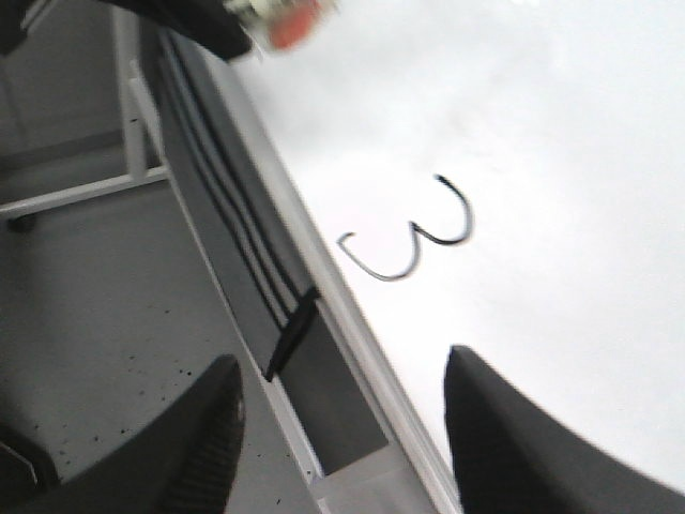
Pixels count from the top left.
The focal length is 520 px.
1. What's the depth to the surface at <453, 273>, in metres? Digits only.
0.291
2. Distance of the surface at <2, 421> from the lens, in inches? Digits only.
38.1
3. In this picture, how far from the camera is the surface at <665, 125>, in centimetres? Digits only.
23.1
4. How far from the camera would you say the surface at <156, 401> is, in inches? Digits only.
41.7
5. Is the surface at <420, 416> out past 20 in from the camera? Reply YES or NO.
NO
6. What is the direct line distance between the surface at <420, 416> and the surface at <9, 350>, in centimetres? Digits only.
102.9
